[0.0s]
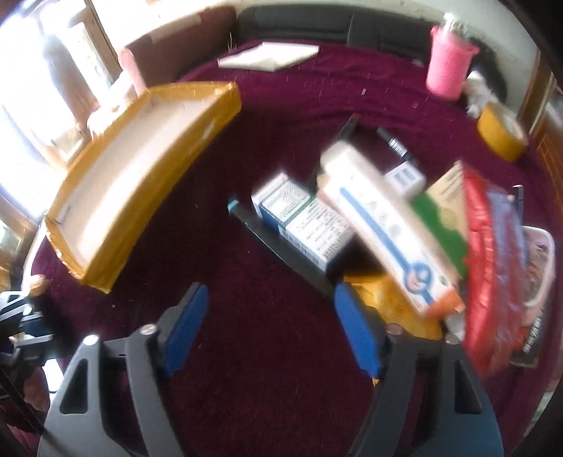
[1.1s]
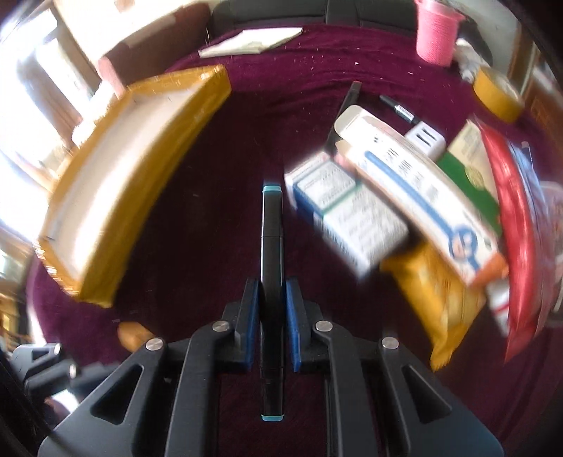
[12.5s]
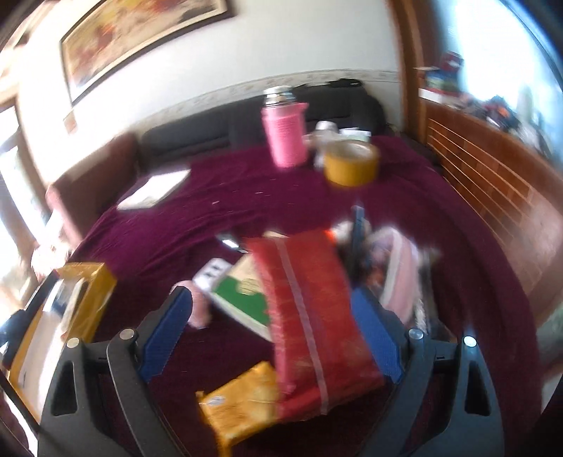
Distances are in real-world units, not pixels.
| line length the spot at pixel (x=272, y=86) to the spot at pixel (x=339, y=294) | 1590 mm. |
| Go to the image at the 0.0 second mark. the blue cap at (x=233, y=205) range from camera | 186 mm. |
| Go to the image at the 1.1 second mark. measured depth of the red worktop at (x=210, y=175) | 185 mm. |
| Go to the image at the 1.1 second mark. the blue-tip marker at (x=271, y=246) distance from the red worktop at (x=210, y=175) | 103 mm. |
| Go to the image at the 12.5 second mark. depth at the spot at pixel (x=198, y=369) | 176 mm. |
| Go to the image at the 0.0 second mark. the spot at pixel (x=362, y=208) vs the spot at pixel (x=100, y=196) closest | The spot at pixel (x=362, y=208). |
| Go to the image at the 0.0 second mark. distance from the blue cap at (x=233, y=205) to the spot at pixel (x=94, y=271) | 150 mm. |
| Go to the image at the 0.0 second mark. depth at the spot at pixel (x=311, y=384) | 119 mm. |
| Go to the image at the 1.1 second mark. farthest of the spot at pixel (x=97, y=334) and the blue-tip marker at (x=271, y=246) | The spot at pixel (x=97, y=334). |
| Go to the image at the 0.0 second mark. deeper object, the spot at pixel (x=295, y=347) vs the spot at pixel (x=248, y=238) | The spot at pixel (x=248, y=238). |
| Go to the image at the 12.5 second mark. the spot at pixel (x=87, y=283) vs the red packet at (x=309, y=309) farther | The spot at pixel (x=87, y=283). |
